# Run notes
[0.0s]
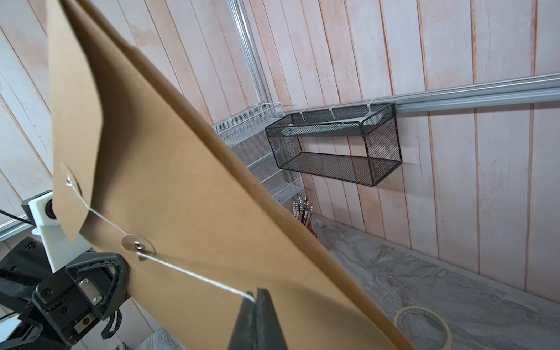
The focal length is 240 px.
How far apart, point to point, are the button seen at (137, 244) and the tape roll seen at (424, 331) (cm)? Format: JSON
{"result_cm": 55.3}
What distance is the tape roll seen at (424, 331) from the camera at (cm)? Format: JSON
{"result_cm": 49.2}
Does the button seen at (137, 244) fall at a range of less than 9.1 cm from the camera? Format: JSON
{"result": false}
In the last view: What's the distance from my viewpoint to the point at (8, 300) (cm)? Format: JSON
{"result_cm": 26.1}
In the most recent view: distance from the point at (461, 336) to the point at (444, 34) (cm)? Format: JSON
{"result_cm": 50.9}
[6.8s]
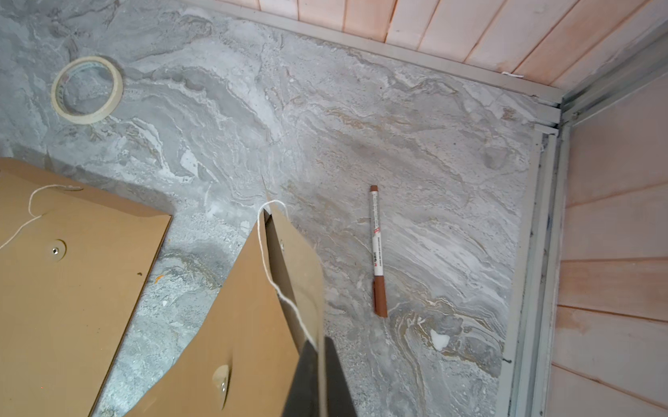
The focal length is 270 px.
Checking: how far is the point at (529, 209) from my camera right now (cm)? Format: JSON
{"result_cm": 34.3}
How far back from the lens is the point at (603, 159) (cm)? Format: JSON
{"result_cm": 34.8}
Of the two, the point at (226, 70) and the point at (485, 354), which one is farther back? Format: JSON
{"result": "point at (226, 70)"}
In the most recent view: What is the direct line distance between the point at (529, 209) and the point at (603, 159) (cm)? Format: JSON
{"result_cm": 10.7}
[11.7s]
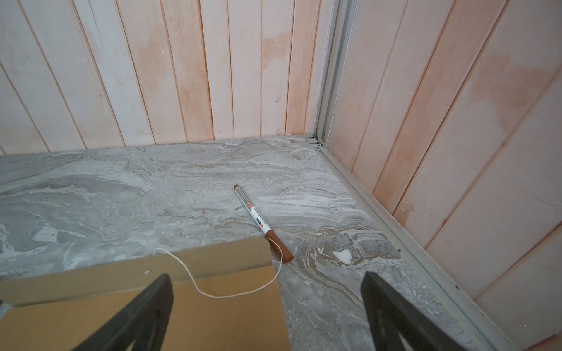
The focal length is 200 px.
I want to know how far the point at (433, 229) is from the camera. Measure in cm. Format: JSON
{"result_cm": 27.9}
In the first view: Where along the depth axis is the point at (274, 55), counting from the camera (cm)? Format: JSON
{"result_cm": 77.5}
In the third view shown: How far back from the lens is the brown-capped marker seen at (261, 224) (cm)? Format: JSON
{"result_cm": 25.2}
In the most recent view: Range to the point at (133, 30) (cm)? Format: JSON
{"result_cm": 36.9}
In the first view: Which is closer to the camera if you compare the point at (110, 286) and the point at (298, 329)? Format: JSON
{"result": "point at (298, 329)"}
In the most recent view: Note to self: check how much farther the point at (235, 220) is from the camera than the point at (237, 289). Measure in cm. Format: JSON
{"result_cm": 7.5}
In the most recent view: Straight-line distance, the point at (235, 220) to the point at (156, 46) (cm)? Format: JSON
{"result_cm": 36.2}
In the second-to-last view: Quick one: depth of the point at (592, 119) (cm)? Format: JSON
{"result_cm": 36.9}
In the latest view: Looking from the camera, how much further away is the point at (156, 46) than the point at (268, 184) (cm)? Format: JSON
{"result_cm": 5.5}
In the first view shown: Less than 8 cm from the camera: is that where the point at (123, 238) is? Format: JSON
{"result": false}
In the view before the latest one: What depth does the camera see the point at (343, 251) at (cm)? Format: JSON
{"result_cm": 32.1}
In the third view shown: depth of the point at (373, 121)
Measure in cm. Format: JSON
{"result_cm": 37.3}
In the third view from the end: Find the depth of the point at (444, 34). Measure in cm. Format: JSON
{"result_cm": 45.5}
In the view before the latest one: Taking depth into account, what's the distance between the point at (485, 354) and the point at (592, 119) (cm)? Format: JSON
{"result_cm": 31.9}
